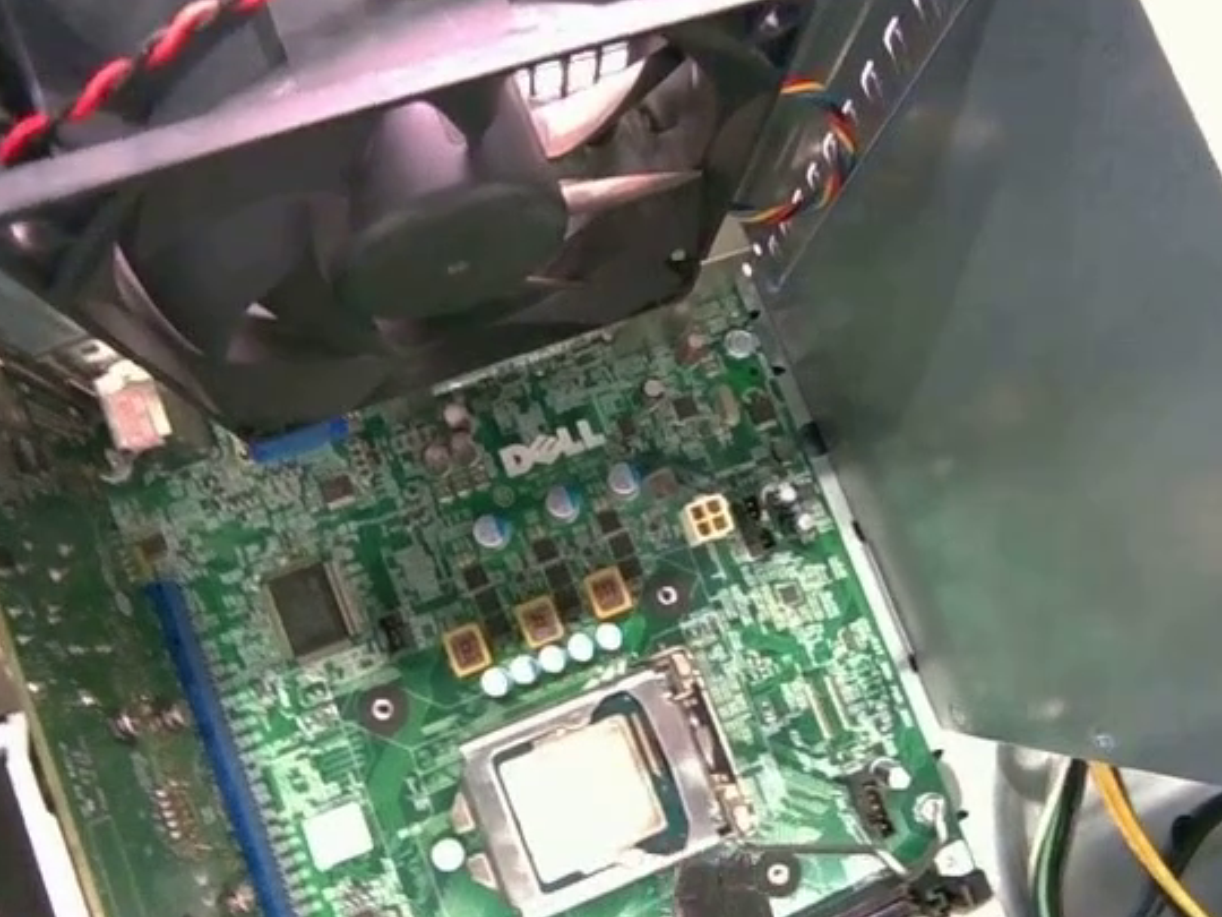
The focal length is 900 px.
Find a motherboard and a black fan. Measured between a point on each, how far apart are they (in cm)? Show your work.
Motherboard: pixel (406, 682), depth ≈ 21.9 cm
Black fan: pixel (331, 243), depth ≈ 12.4 cm
Offset in the image plane ≈ 8.0 cm
Depth offset = 21.9 − 12.4 = 9.5 cm
Distance = √(offset in the image plane² + depth offset²) = √(8.0² + 9.5²) = 12.4 cm
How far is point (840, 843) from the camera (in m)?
0.23
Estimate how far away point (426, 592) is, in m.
0.22
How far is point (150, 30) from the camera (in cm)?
9.1
